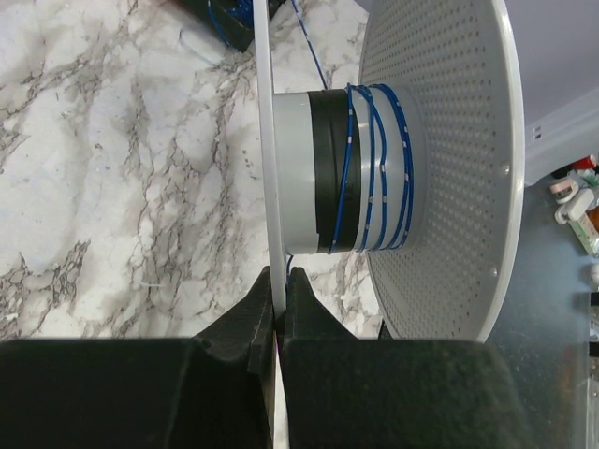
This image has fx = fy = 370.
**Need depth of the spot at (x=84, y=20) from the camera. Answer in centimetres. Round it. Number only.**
42

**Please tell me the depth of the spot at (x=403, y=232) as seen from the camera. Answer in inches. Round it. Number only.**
6

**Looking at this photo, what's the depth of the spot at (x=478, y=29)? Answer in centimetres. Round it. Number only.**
12

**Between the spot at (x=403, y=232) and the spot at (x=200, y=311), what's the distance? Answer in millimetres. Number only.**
305

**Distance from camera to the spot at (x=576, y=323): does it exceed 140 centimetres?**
no

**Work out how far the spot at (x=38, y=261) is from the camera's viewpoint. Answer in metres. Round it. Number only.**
0.35

